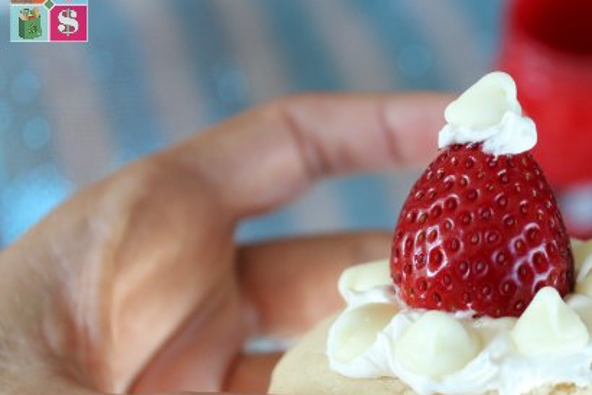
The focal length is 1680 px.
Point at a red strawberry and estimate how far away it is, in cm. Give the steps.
Position in the image: (480, 235)
Endpoints: (392, 255), (562, 219)
Apparent span = sqrt((562 - 392)^2 + (255 - 219)^2) = 174 px
Actual span ≈ 2.6 cm
Distance from the camera = focal length * actual span / apparent span = 1680 * 2.6 / 174 = 25.1 cm
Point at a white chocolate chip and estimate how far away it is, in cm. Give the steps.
Position in the image: (490, 117)
Endpoints: (444, 112), (533, 123)
Apparent span = sqrt((533 - 444)^2 + (123 - 112)^2) = 90 px
Actual span ≈ 1.4 cm
Distance from the camera = focal length * actual span / apparent span = 1680 * 1.4 / 90 = 26.1 cm
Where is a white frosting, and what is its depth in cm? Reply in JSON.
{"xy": [506, 340], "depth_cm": 25.1}
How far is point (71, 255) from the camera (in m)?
0.30
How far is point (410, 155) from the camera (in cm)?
37.0
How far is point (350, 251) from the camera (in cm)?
35.9
